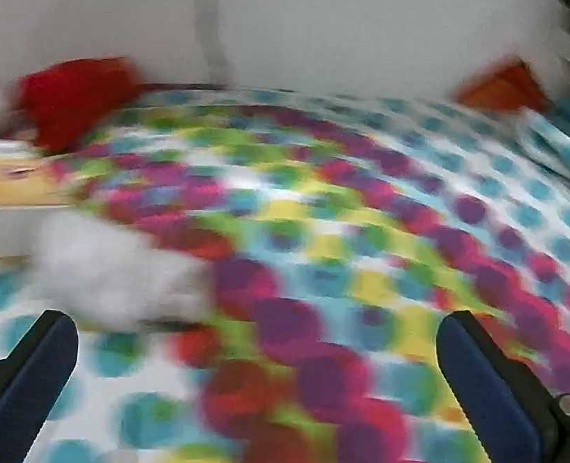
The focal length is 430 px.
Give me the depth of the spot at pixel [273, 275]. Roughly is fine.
Looks like 8 in.
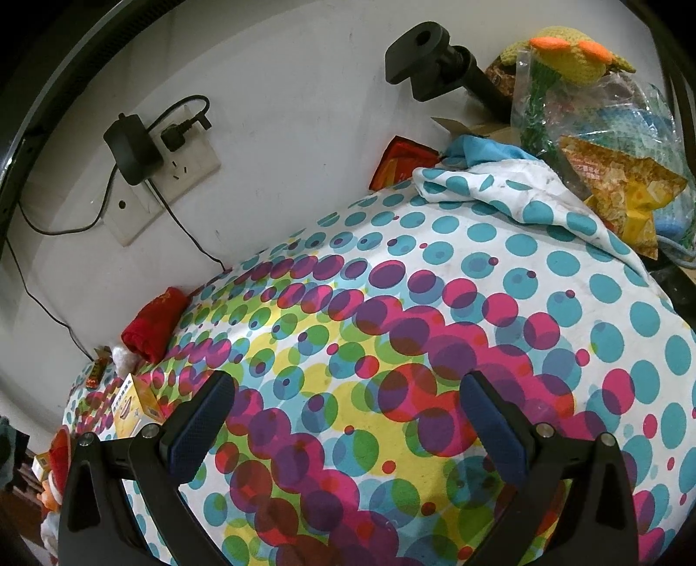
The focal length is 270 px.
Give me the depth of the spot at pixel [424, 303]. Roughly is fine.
Looks like 6 in.
